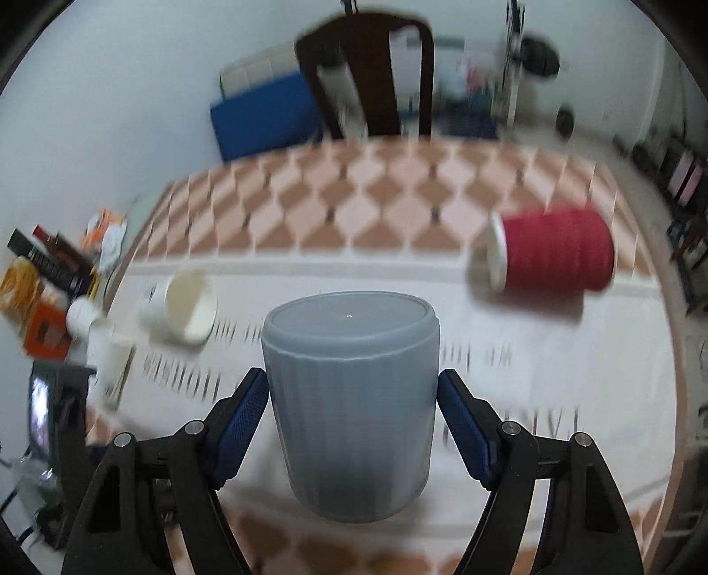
which of the tabletop at (575, 354) and the grey cup at (352, 398) does the camera see from farther away
the tabletop
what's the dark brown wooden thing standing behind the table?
a chair
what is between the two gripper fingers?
an upside-down grey cup
Is pixel (546, 199) at less than 94 millimeters from the camera?
no
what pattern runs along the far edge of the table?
it has a brown and pale pink diamond check pattern.
what is distance between the grey cup at (352, 398) and the tabletop at (575, 354)
~179 millimeters
Pixel (415, 159) vs pixel (182, 308): how much deeper into the scene is the first?
~47 millimeters
